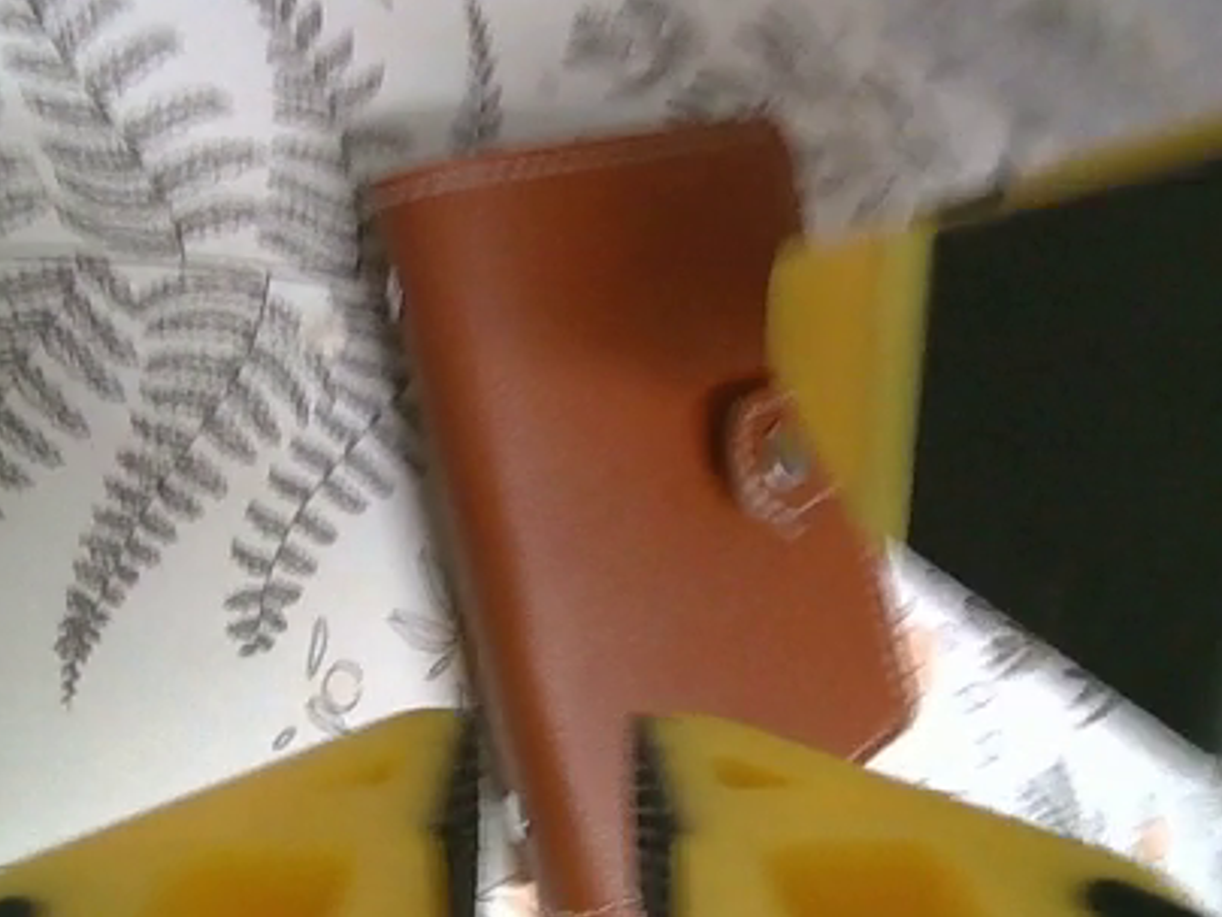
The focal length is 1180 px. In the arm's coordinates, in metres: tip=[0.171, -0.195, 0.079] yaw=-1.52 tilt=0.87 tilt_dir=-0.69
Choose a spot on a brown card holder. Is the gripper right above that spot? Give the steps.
Brown card holder: at (657, 555)
Spot straight below the gripper: (219, 677)
Gap right in the picture ≈ 0.056 m
Gap up in the picture ≈ 0.013 m
Picture right, in the arm's axes = (cos(yaw), sin(yaw)) = (cos(-1.52), sin(-1.52)) = (0.051, -0.999)
Picture up, in the arm's axes = (-sin(yaw), cos(yaw)) = (0.999, 0.051)
Move = gap right * picture right + gap up * picture up = 0.056 * (0.051, -0.999) + 0.013 * (0.999, 0.051) = (0.016, -0.055) m
Target = tip + move = (0.171, -0.195) + (0.016, -0.055) = (0.187, -0.250) m
Length of the move = sqrt(0.016^2 + (-0.055)^2) = 0.057 m
Lined up (within 0.02 m)? 0.057 >= 0.02, so no
